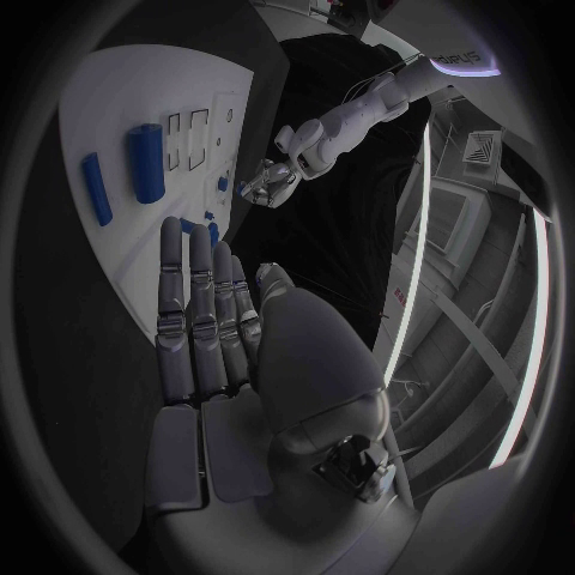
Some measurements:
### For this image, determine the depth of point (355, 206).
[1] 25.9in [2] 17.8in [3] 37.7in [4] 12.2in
3

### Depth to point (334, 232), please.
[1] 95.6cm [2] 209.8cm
1

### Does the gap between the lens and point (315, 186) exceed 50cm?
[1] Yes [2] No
1

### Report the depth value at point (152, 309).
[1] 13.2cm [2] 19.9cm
2

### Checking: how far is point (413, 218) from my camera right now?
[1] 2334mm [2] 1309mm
1

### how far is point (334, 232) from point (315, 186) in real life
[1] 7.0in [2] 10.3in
2

